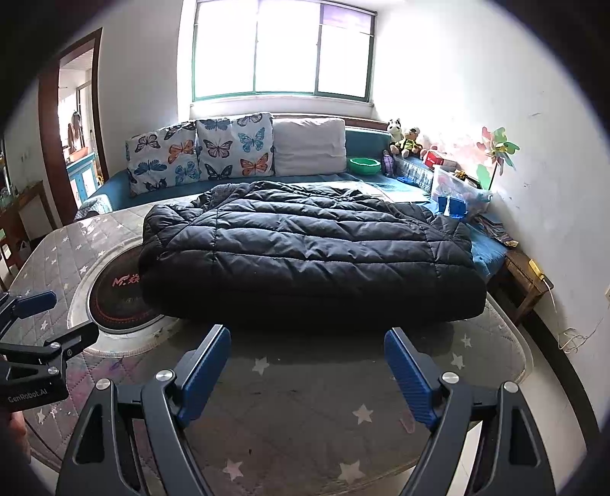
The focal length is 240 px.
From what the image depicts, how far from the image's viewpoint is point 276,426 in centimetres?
16.0

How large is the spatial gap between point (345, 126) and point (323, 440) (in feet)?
5.573

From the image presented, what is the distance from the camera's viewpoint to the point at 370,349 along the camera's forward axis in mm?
232

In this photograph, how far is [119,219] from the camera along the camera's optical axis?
419mm

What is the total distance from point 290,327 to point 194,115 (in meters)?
2.178

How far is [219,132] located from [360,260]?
1445 millimetres

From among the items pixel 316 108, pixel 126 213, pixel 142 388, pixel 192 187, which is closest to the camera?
pixel 142 388

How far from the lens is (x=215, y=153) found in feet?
4.247

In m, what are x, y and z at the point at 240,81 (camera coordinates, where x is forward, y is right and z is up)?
(1.619, -0.629, 1.663)

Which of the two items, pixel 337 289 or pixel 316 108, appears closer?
pixel 337 289

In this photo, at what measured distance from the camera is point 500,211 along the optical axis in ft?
3.049

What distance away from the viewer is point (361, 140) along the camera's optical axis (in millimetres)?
1539

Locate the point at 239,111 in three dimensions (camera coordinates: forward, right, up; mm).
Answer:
(1701, -619, 1335)

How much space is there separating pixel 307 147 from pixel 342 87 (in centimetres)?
110.5

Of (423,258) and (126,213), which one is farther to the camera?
(126,213)

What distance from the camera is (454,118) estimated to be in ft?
3.466

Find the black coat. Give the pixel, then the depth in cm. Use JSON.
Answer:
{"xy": [305, 248], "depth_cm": 22.9}

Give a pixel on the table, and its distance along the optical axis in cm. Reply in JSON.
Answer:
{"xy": [496, 343], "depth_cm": 22.9}

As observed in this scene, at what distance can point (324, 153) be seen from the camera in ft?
4.781
